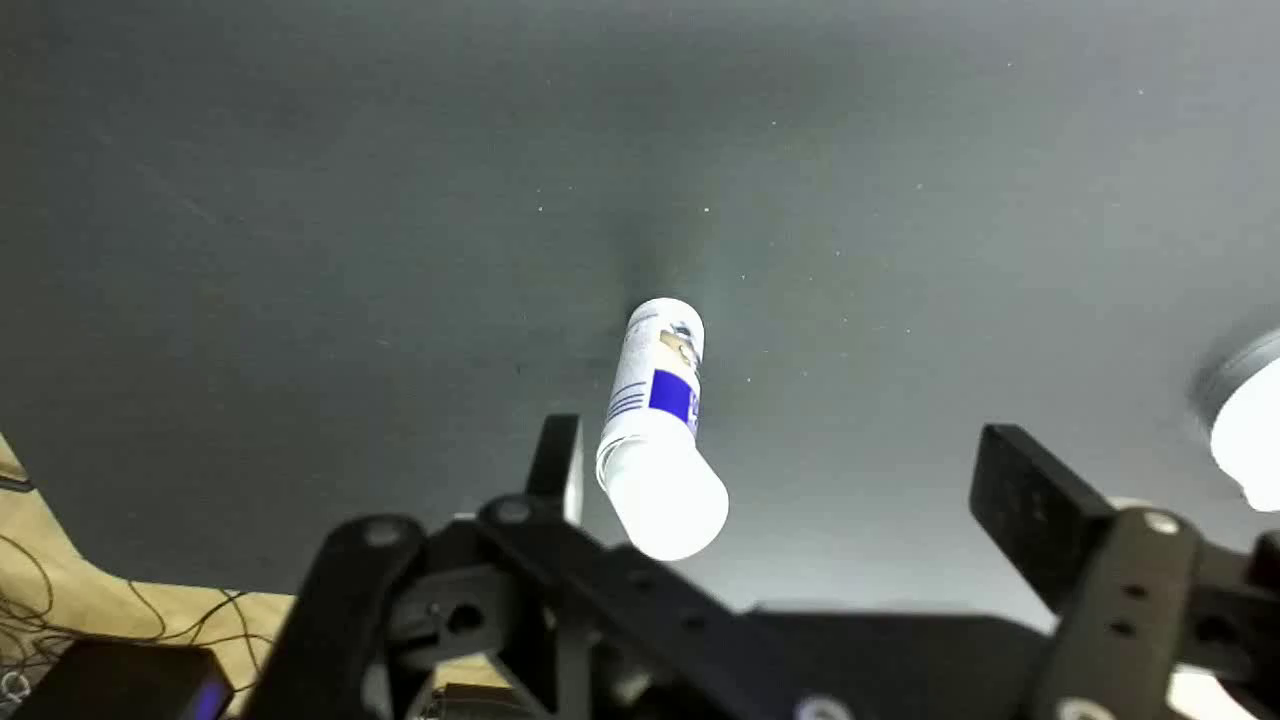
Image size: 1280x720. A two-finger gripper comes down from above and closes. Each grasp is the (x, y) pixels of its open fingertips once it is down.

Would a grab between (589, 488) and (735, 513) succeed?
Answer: Yes

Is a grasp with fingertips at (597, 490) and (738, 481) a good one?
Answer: Yes

